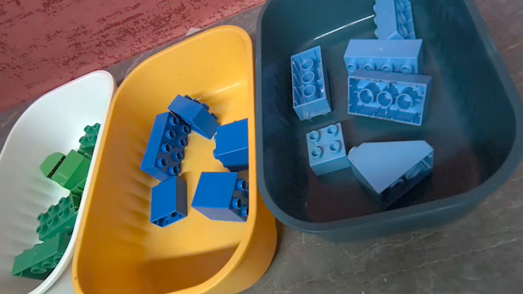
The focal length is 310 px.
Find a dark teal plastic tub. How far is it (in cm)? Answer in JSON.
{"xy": [318, 11], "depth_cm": 31.4}
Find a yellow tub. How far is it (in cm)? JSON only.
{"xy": [141, 266], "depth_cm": 29.0}
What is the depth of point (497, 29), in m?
0.270
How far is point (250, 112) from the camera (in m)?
0.242
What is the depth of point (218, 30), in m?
0.304
